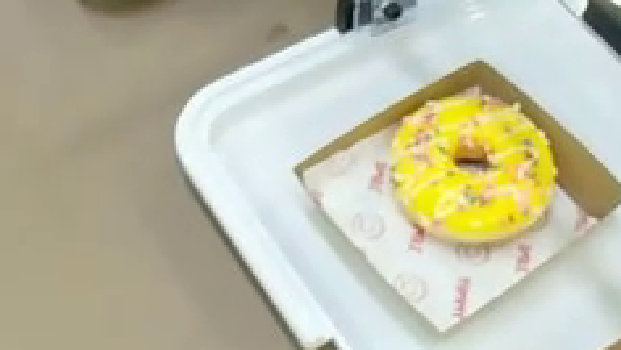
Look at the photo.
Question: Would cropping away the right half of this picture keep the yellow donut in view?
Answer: No

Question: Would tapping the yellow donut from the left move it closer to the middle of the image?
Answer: No

